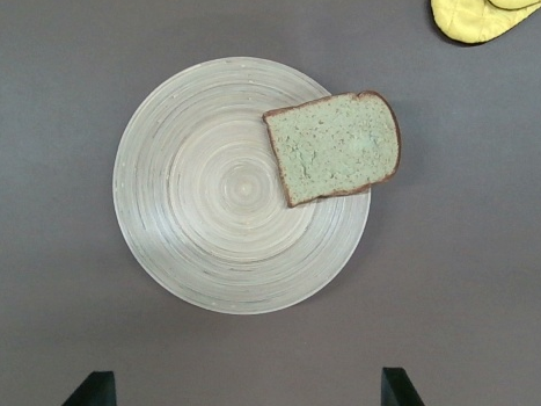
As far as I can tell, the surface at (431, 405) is 571 mm from the camera.
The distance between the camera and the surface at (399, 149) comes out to 478 mm.
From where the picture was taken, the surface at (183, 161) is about 550 mm away.
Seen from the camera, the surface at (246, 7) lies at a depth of 544 mm.
